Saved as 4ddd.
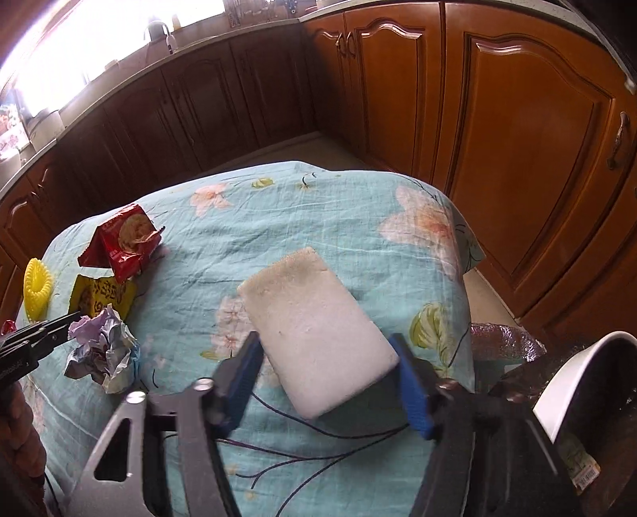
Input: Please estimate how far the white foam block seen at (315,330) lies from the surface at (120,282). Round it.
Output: 7 in
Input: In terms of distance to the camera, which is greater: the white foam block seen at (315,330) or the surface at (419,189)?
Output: the surface at (419,189)
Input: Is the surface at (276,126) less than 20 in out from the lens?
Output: no
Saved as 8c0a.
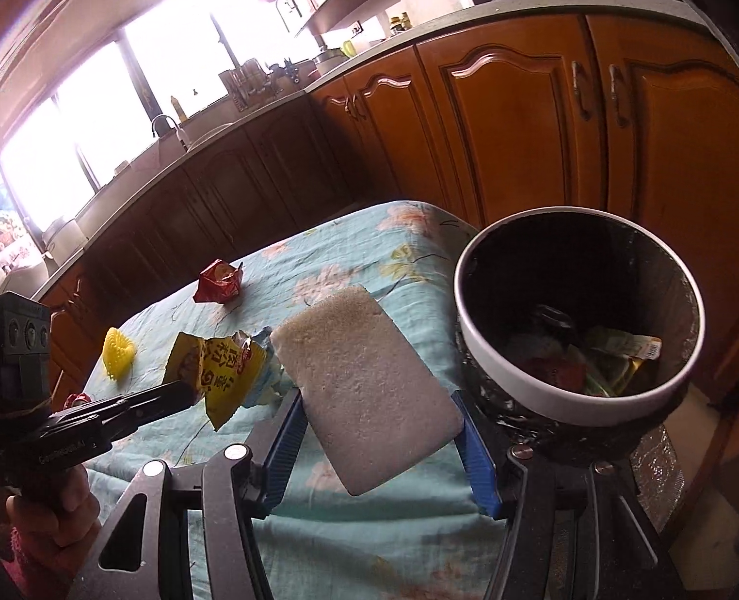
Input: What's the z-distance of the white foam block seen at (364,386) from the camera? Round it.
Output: 4 in
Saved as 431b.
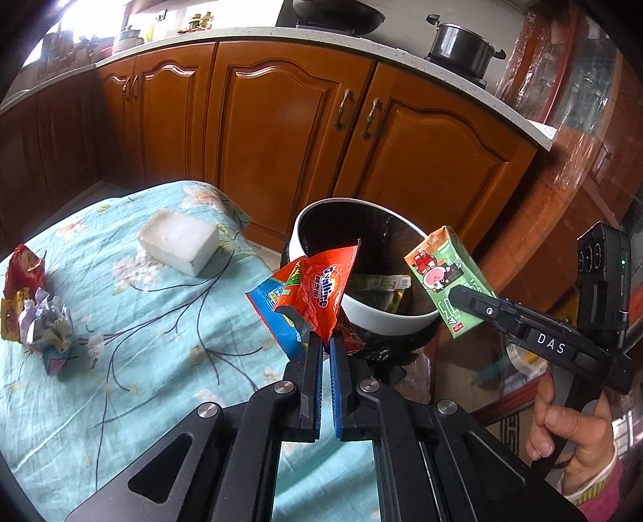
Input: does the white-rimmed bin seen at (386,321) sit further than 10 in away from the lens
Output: no
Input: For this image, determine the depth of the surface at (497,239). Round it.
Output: 26 in
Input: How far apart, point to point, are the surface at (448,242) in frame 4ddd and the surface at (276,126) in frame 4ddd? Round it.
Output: 52 in
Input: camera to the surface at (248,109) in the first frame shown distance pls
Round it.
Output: 41 in
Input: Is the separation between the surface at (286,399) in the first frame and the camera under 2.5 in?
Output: no
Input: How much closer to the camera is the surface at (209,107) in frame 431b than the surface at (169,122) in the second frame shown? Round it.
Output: 30 in
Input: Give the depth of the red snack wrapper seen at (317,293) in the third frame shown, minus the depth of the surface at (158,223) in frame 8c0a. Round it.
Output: -43 in
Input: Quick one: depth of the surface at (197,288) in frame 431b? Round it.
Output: 8 in
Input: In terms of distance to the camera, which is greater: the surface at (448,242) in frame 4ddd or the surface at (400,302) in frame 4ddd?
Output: the surface at (448,242) in frame 4ddd
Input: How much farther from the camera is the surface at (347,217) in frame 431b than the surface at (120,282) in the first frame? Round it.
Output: 8 in
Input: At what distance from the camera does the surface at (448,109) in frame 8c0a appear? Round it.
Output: 25 in
